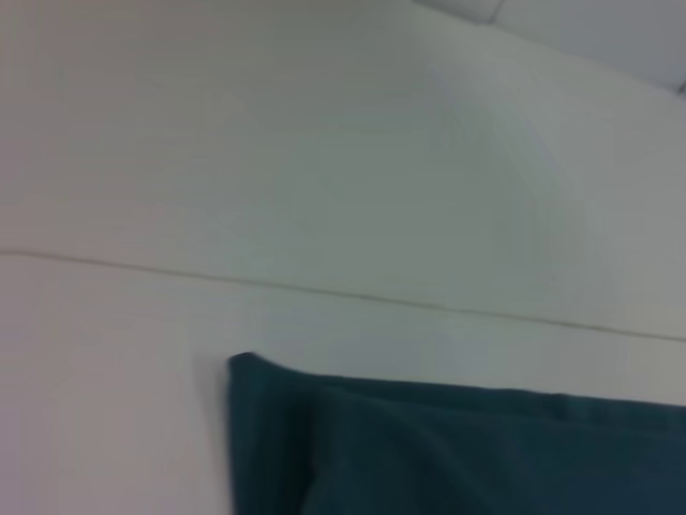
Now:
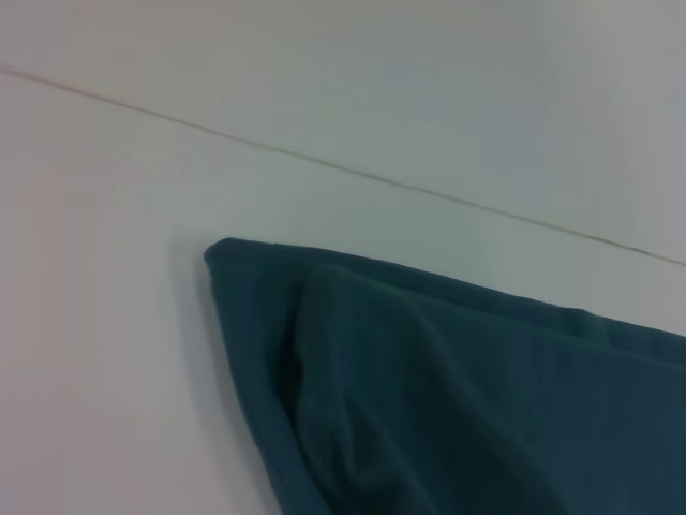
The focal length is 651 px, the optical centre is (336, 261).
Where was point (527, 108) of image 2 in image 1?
[478, 212]
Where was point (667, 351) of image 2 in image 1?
[644, 419]
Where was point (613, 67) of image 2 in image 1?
[547, 160]
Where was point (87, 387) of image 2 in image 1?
out of view
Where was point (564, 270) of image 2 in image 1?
[538, 358]
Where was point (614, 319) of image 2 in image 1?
[591, 397]
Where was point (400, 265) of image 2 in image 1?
[392, 379]
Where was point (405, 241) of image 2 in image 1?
[393, 355]
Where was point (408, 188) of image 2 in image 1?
[387, 304]
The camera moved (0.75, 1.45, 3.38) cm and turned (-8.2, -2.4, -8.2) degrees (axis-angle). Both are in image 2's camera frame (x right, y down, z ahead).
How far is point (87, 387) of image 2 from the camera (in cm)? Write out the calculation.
In image 1: out of view, so can't triangulate
Depth by eye ≈ 20.2 cm
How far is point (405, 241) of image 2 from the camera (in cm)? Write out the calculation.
In image 1: (393, 355)
Lens distortion: small
With the camera's turn undone = (393, 355) rotated by (8.2, 2.4, 8.2) degrees = (412, 271)
Disparity in y = 271 − 241 = 30 px
Pixels from centre = 271 − 261 = 10 px
Depth = (focal length × move down − pixels from centre × move ahead) / disparity = (651 × 1.45 − 10 × 3.38) / 30 = (943.95 − 33.8) / 30 = 910.15 / 30 = 30.3 cm
